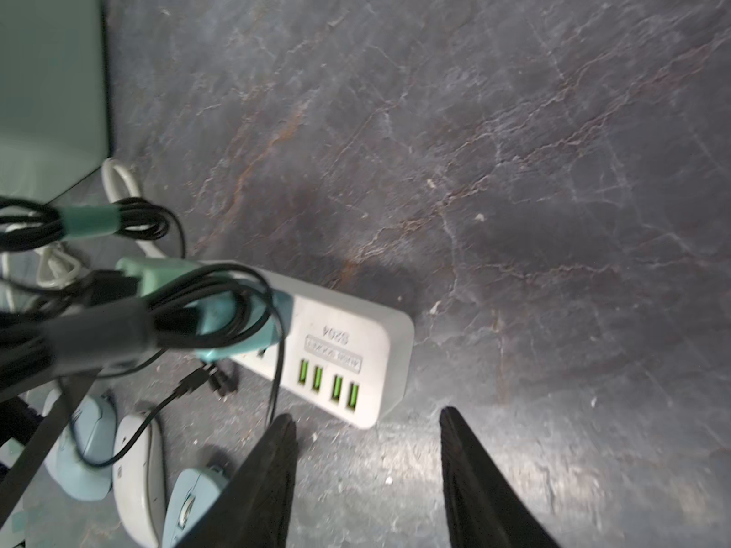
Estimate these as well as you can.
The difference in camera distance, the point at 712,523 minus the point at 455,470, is 31 mm.
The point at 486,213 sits 147 mm from the camera.
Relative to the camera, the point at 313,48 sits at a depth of 196 mm.
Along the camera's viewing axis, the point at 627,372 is 124 mm out.
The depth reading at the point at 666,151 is 115 mm.
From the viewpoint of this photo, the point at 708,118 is 110 mm away.
